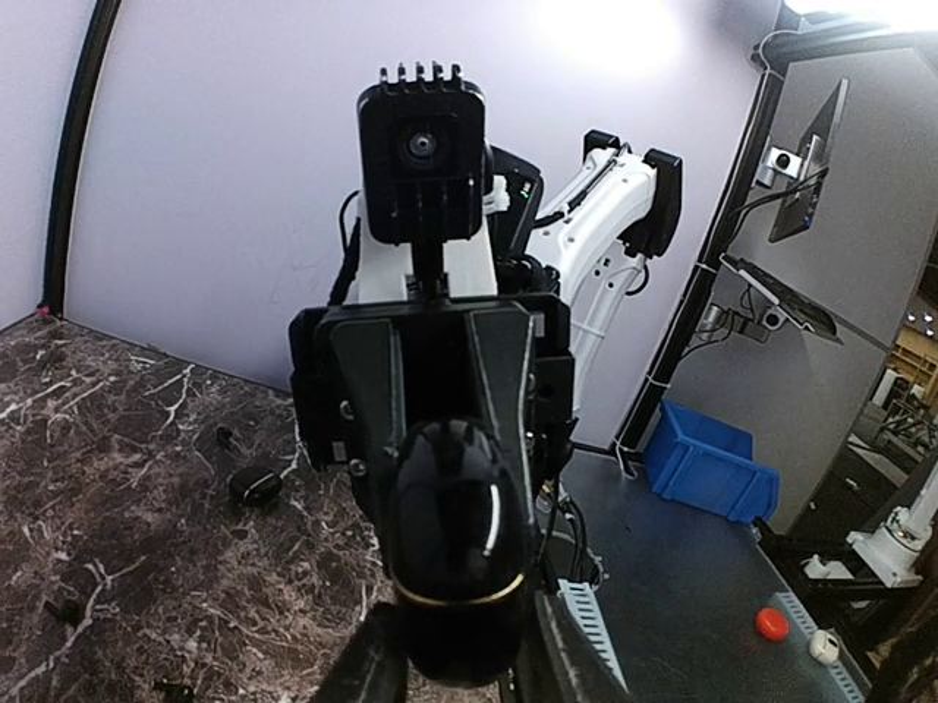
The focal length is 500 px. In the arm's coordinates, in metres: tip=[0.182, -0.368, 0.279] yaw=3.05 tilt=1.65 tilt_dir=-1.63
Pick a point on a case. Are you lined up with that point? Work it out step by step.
Case: pixel (456, 544)
Spot straight below the gripper: (469, 620)
Gap right in the image: about -0.013 m
Gap up in the image: about -0.013 m (measured parallel to the ground, though from here the point appears above the landing spot)
Image right, in the arm's axes = (cos(yaw), sin(yaw)) = (cos(3.05), sin(3.05)) = (-0.996, 0.091)
Image up, in the arm's axes = (-sin(yaw), cos(yaw)) = (-0.091, -0.996)
Move = gap right * image right + gap up * image up = -0.013 * (-0.996, 0.091) + (-0.013) * (-0.091, -0.996) = (0.014, 0.012) m
New position = tip + move = (0.182, -0.368) + (0.014, 0.012) = (0.196, -0.356) m
Length of the move = sqrt(0.014^2 + 0.012^2) = 0.018 m
Lined up (within 0.02 m)? 0.018 < 0.02, so yes
